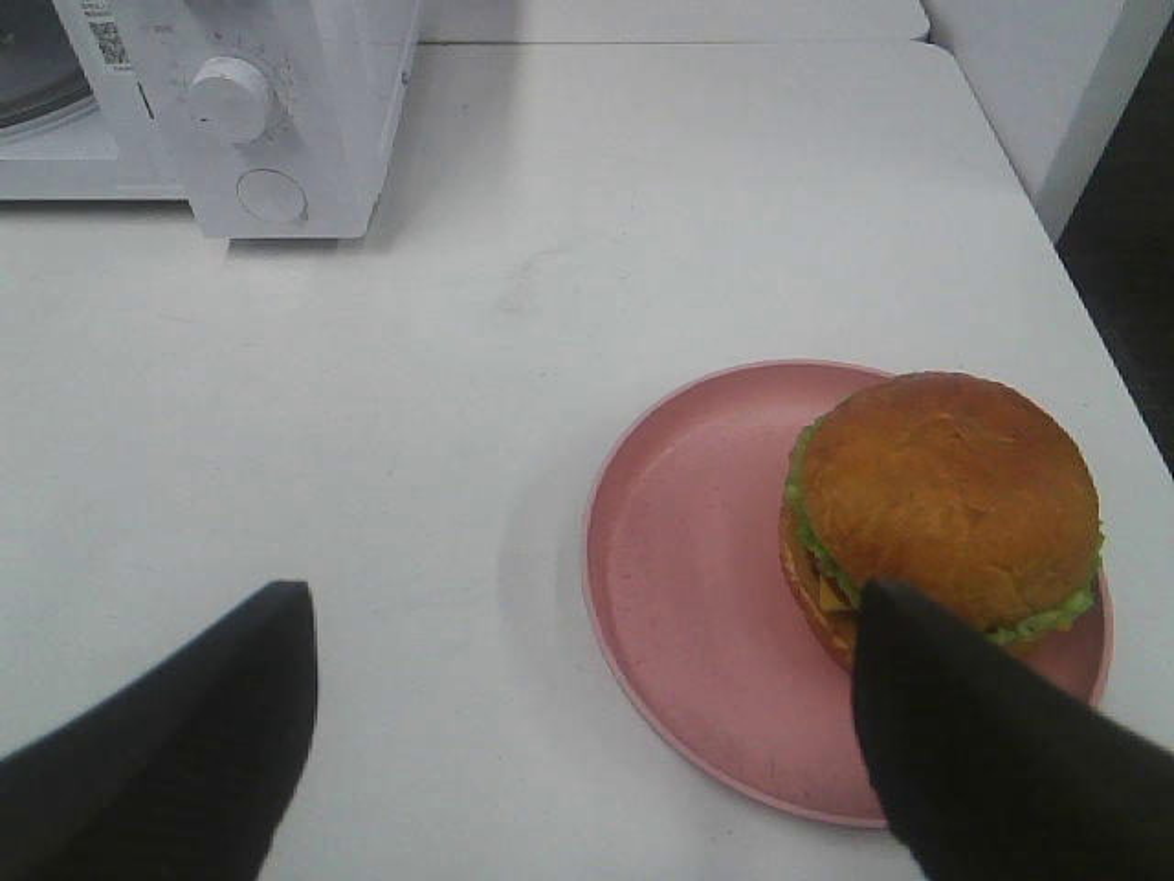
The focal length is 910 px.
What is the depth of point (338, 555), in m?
0.404
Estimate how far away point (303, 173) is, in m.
0.483
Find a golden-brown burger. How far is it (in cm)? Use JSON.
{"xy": [943, 503], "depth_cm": 29.8}
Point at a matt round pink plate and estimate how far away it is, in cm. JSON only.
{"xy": [688, 590], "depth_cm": 38.0}
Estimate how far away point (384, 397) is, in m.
0.462
